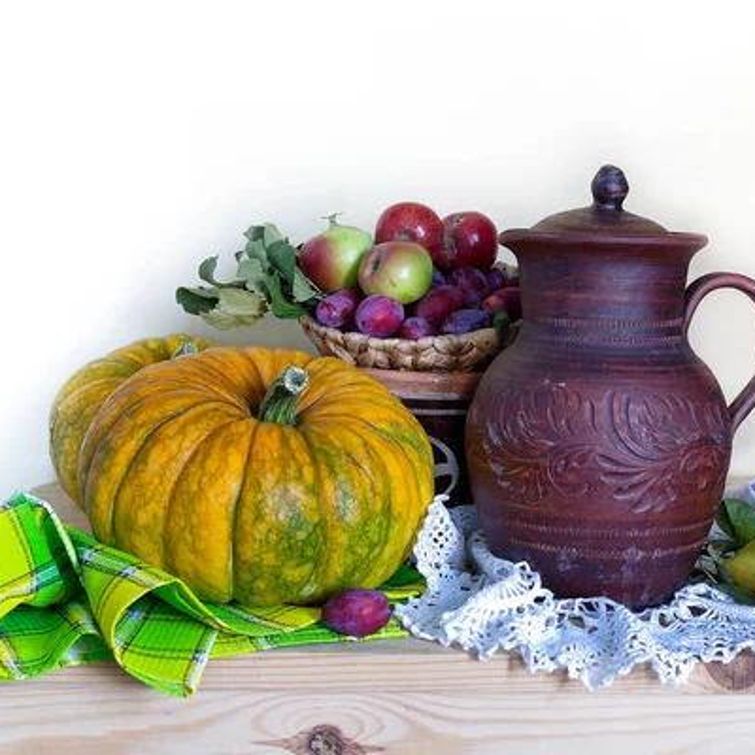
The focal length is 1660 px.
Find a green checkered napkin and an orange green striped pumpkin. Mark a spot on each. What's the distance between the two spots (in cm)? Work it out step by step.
Green checkered napkin: at (89, 606), depth: about 112.4 cm
Orange green striped pumpkin: at (257, 476), depth: about 111.8 cm
Gap across the image: about 14.4 cm
Depth gap = 112.4 - 111.8 = 0.6 cm
Total distance = sqrt(gap across the image^2 + depth gap^2) = sqrt(14.4^2 + 0.6^2) = 14.4 cm
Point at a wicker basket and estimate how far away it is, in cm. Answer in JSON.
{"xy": [406, 350], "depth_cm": 128.8}
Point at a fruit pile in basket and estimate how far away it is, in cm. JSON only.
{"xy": [374, 289], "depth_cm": 131.1}
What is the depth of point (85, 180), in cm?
156.4
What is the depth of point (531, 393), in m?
1.165
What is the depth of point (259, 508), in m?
1.114
